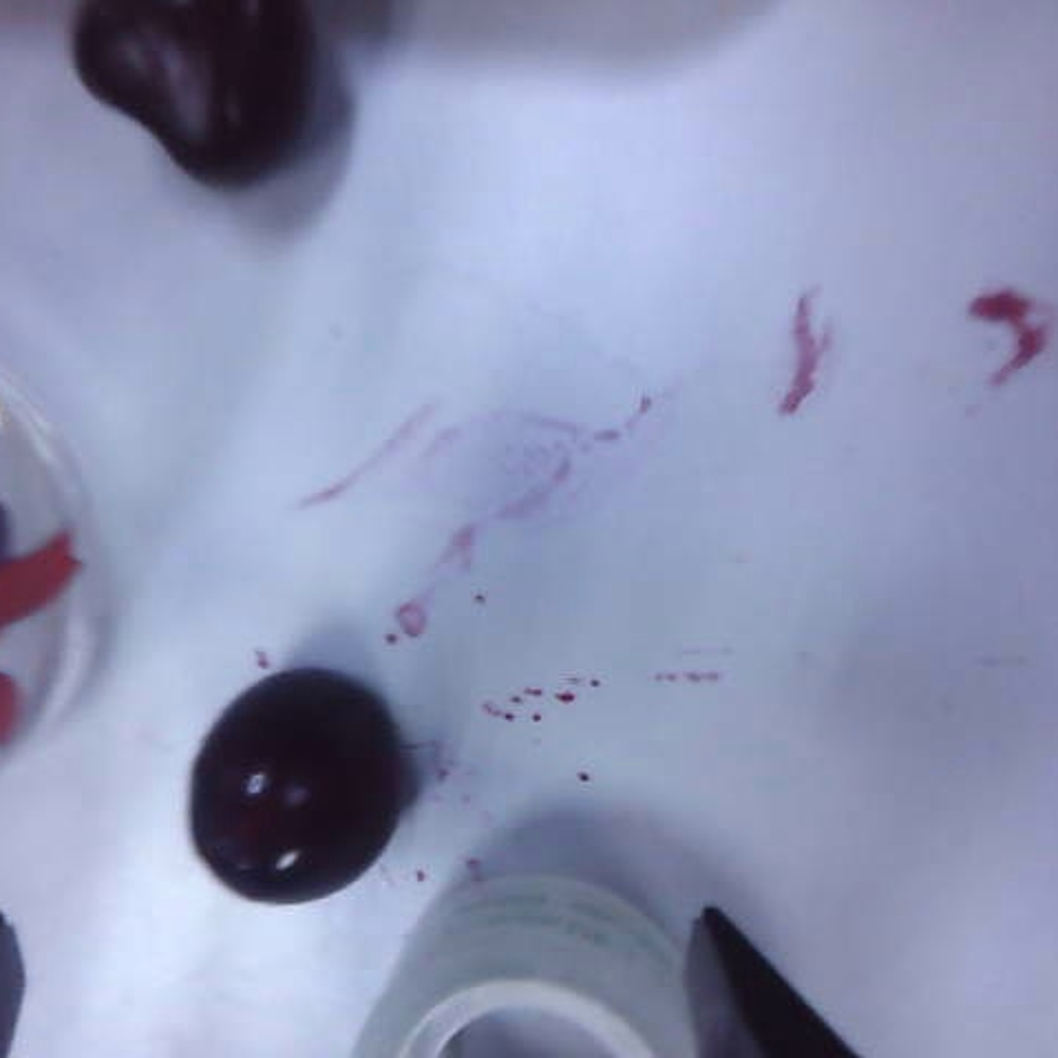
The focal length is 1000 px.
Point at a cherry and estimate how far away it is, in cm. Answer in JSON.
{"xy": [299, 776], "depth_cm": 12.4}
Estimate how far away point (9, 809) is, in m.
0.156
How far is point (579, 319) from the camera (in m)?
0.135
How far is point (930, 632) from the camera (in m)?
0.129
